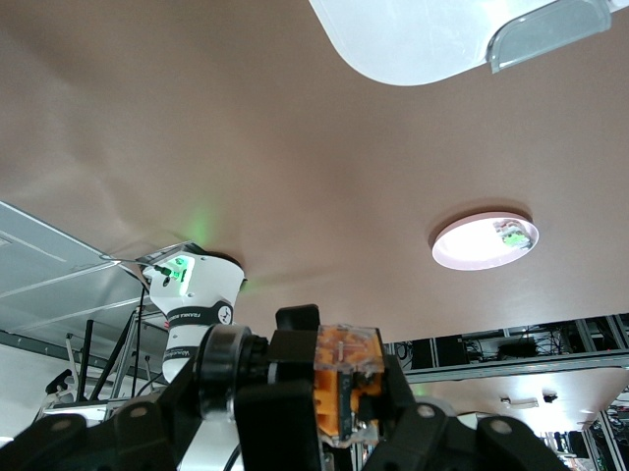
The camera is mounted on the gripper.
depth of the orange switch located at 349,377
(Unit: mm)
about 126 mm
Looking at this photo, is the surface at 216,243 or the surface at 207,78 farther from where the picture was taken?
the surface at 216,243
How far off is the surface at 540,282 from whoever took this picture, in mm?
about 851 mm
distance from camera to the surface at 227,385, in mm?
about 130 mm
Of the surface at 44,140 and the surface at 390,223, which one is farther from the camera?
the surface at 390,223
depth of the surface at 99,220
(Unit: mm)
about 662 mm
